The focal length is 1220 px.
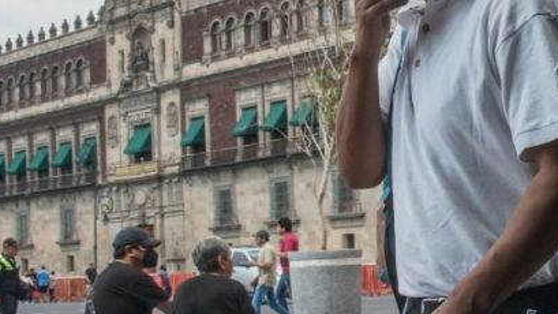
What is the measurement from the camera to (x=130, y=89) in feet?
163

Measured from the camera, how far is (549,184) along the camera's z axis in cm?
196

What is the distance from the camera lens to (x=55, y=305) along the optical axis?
3740 cm

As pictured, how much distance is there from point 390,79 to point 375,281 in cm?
2589

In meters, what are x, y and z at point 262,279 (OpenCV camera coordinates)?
(-0.24, 1.76, 17.75)

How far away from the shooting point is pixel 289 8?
43.4 metres

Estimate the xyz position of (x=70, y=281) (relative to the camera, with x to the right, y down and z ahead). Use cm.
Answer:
(-739, 441, 4353)

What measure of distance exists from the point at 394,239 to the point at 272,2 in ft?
139

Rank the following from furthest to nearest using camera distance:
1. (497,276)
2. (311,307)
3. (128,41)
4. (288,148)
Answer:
(128,41), (288,148), (311,307), (497,276)

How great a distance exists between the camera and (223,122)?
46.1 metres

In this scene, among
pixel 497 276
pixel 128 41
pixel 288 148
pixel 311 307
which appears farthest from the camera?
pixel 128 41

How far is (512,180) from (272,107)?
41922mm

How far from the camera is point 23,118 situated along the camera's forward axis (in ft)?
184

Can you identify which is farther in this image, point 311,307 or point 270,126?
point 270,126

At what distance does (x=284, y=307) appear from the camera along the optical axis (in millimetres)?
16537

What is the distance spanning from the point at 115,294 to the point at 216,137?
39159 millimetres

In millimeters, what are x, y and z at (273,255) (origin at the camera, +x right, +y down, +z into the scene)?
(-79, 1446, 17962)

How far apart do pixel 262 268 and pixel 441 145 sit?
1530 cm

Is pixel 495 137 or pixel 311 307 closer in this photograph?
pixel 495 137

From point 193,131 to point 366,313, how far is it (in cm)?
2788

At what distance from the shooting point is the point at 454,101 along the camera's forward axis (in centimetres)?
216

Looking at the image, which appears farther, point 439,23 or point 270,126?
point 270,126

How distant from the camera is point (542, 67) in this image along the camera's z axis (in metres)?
2.01
